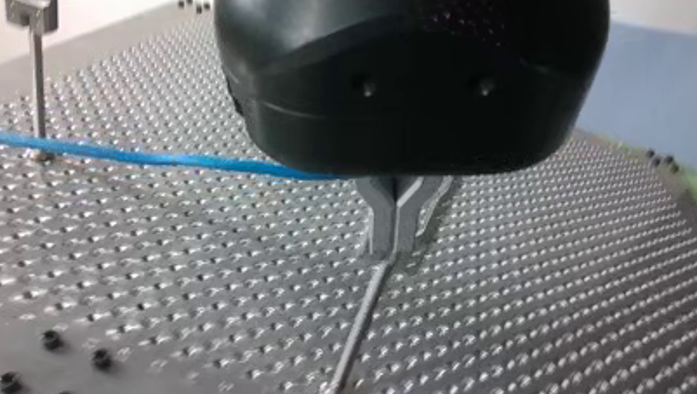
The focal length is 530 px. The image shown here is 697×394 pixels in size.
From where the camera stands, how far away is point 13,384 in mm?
264

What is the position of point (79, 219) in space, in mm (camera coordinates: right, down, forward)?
(-192, 16, 380)

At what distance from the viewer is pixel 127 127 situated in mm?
499

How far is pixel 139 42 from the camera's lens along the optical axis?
0.67m

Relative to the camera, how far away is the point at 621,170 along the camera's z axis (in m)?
0.73

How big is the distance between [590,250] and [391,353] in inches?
11.29

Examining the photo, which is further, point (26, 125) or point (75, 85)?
point (75, 85)

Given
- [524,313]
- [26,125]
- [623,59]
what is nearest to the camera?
[524,313]

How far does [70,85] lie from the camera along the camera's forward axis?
0.54m

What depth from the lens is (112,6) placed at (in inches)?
45.16

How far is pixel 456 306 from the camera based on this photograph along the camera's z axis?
0.41 m

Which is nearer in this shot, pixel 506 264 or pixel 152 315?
pixel 152 315

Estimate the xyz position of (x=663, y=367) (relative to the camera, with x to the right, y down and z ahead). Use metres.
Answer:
(0.246, 0.133, 0.410)

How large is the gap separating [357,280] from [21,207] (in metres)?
0.24

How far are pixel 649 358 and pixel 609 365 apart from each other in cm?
4.6

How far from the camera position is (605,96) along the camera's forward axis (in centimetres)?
107.1

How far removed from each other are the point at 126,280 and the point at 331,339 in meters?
0.14

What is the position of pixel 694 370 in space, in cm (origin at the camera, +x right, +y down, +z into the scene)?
(27.5, 13.8, 41.5)

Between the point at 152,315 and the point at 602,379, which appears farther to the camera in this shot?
the point at 602,379

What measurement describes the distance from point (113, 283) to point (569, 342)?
0.33 meters

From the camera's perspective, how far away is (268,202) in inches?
18.08

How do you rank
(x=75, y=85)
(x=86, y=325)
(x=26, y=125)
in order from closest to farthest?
1. (x=86, y=325)
2. (x=26, y=125)
3. (x=75, y=85)

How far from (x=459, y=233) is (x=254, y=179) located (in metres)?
0.20
